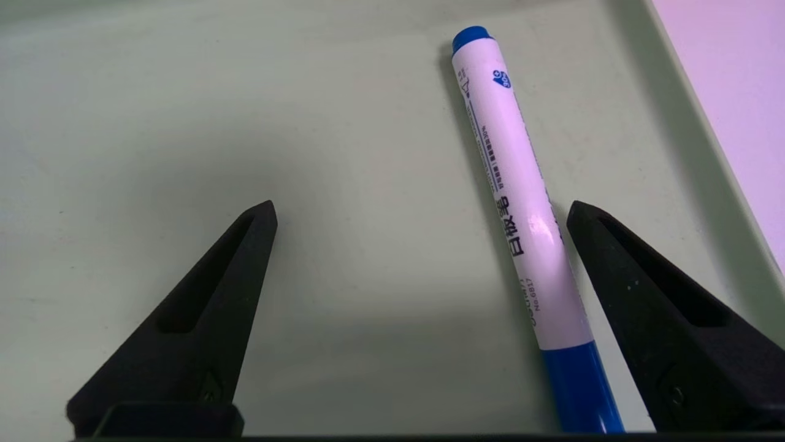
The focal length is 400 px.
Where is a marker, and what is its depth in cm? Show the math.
Pixel: (521, 209)
Edge pixels: (507, 242), (558, 225)
Apparent size = sqrt((558 - 507)^2 + (242 - 225)^2) = 54 px
Actual size: about 1.6 cm
Depth = focal length * actual size / apparent size = 400 * 1.6 / 54 = 11.9 cm
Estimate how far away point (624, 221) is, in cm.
13.4
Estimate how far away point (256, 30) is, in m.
0.152
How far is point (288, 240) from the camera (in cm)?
13.2
